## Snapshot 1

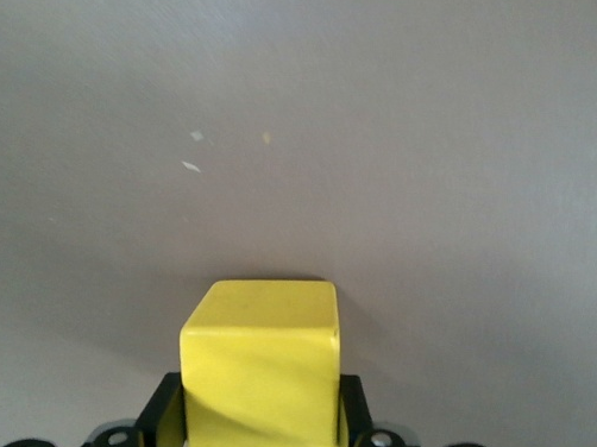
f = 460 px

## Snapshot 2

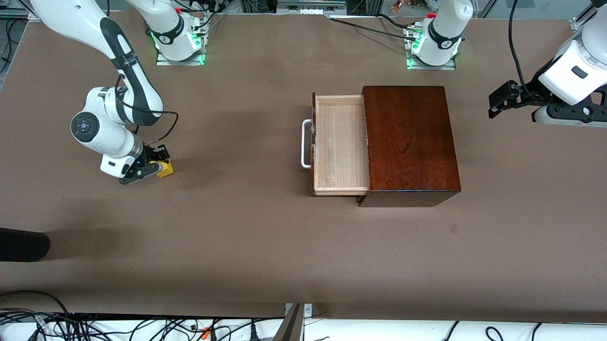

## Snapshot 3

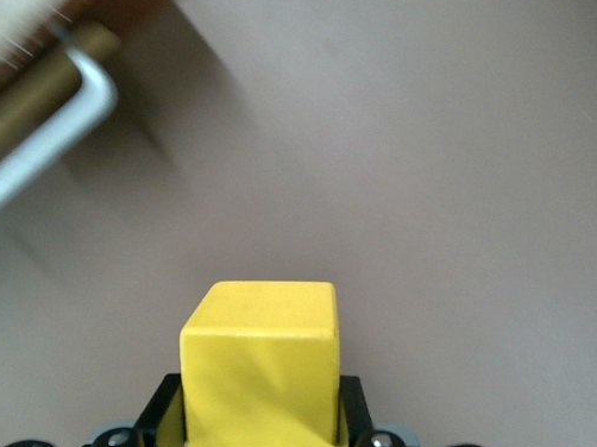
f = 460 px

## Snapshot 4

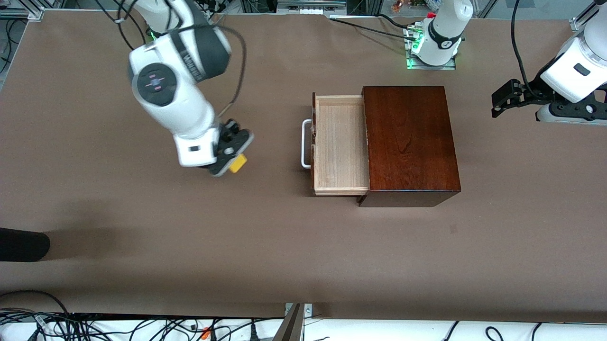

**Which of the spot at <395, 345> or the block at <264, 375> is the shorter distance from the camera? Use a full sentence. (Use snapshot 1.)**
In the comparison between the spot at <395, 345> and the block at <264, 375>, the closer to the camera is the block at <264, 375>.

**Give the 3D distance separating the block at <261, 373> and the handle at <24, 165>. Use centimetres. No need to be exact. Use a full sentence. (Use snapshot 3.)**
The straight-line distance between the block at <261, 373> and the handle at <24, 165> is 24 centimetres.

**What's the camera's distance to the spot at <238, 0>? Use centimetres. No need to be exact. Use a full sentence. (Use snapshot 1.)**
Measured from the camera, the spot at <238, 0> is 17 centimetres away.

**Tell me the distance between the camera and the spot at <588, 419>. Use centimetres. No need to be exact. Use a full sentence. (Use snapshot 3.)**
The spot at <588, 419> sits 42 centimetres from the camera.

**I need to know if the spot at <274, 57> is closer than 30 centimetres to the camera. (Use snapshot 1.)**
yes

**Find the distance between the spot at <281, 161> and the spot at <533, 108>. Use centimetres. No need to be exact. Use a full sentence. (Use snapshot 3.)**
Taking depth into account, the spot at <281, 161> and the spot at <533, 108> are 22 centimetres apart.

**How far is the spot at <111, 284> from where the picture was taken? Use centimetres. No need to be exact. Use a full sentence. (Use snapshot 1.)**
The distance between the lens and the spot at <111, 284> is 19 centimetres.

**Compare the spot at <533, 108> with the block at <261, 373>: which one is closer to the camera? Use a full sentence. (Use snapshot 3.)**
When the spot at <533, 108> and the block at <261, 373> are compared by distance to the camera, the closer is the block at <261, 373>.

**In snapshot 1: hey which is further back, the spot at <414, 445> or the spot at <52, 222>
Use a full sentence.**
Of the pair the spot at <414, 445> and the spot at <52, 222>, the one farther out is the spot at <52, 222>.

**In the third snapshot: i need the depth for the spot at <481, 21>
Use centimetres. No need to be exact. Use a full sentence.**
The scene depth at the spot at <481, 21> is 40 centimetres.

